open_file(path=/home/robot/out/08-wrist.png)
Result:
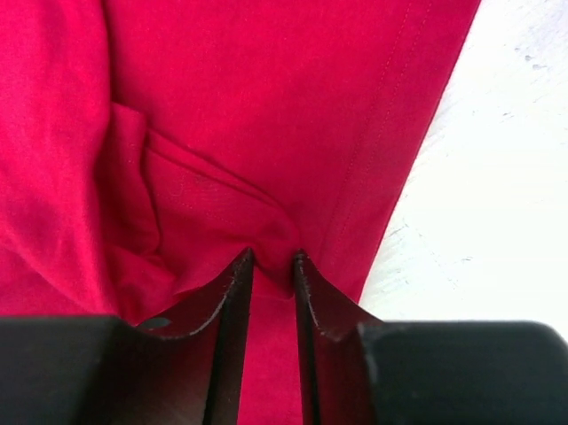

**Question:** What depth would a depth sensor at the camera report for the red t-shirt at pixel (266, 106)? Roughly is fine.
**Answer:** 13 cm.

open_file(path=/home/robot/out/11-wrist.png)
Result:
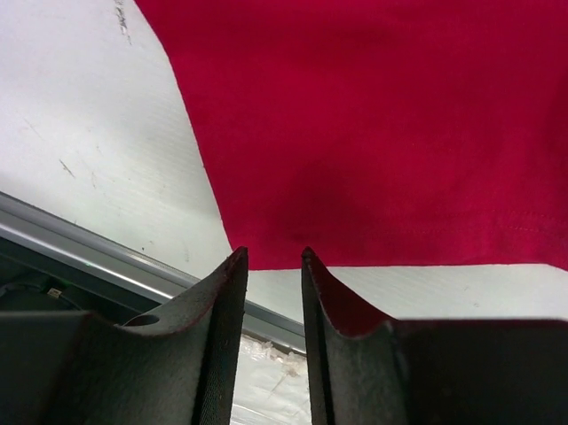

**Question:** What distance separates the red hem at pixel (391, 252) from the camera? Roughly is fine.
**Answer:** 16 cm.

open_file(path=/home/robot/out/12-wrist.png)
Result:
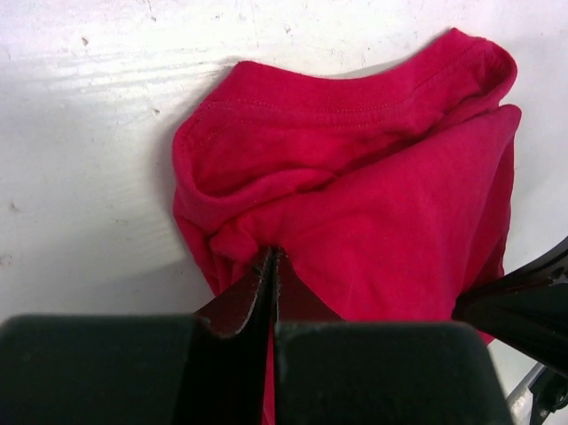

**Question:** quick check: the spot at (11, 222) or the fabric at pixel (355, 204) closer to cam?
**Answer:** The spot at (11, 222).

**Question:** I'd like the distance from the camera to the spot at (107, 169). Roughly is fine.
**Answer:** 11 cm.

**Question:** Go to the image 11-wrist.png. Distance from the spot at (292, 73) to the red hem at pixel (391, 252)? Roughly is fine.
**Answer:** 9 cm.

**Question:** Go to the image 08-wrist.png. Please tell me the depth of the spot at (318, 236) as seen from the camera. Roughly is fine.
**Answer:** 15 cm.

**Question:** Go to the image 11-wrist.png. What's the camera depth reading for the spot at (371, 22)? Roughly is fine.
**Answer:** 11 cm.

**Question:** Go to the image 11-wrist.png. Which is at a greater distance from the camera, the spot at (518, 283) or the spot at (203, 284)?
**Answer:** The spot at (518, 283).

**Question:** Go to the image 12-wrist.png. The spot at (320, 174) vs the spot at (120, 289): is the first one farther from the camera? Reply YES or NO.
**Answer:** YES.

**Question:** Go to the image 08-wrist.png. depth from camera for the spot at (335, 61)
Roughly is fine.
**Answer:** 13 cm.

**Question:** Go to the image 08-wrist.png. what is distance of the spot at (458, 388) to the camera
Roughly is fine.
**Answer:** 3 cm.

